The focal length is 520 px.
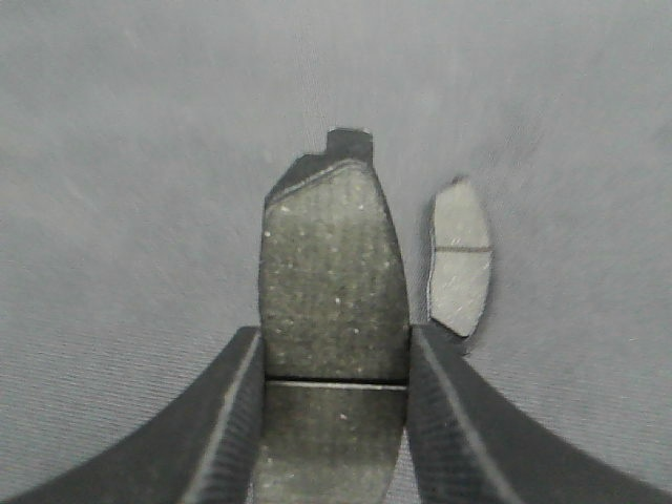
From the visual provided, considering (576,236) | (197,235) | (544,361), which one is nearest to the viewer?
(544,361)

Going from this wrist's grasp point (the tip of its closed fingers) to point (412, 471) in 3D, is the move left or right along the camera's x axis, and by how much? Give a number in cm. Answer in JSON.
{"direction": "right", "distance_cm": 4.1}

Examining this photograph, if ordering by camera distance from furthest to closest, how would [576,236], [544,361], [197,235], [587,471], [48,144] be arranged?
1. [48,144]
2. [197,235]
3. [576,236]
4. [544,361]
5. [587,471]

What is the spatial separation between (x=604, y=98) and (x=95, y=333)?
38.3 centimetres

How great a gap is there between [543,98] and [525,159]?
5.7 cm

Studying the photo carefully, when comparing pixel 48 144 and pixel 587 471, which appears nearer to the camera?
pixel 587 471

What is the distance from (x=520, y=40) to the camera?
409 mm

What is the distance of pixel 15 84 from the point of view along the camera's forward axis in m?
0.438

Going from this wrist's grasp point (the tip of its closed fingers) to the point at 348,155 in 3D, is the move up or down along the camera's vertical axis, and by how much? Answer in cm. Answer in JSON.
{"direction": "up", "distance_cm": 4.9}

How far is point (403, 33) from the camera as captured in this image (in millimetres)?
425

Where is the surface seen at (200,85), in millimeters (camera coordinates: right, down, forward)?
(-109, -120, 418)

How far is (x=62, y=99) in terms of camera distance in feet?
1.392

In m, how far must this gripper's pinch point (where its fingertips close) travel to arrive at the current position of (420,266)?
0.215

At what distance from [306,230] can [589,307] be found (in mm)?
250

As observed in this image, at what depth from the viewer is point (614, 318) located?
0.992 feet

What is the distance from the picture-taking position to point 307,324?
0.383ft

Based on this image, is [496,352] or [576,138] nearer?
[496,352]

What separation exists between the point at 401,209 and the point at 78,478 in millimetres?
299

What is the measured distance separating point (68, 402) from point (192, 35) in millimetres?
305

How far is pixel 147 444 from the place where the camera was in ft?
0.234

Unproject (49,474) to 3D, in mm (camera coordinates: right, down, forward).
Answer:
(-162, 136, 296)

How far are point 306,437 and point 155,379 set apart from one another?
0.727ft

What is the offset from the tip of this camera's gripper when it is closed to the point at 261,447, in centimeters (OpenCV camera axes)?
(-1.7, 1.9, 0.0)

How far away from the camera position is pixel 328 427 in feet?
0.392

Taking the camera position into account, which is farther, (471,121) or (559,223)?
(471,121)

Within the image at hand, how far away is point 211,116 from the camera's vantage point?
402 millimetres

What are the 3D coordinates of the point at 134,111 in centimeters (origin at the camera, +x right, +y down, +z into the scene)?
(-15.8, -9.7, 41.1)
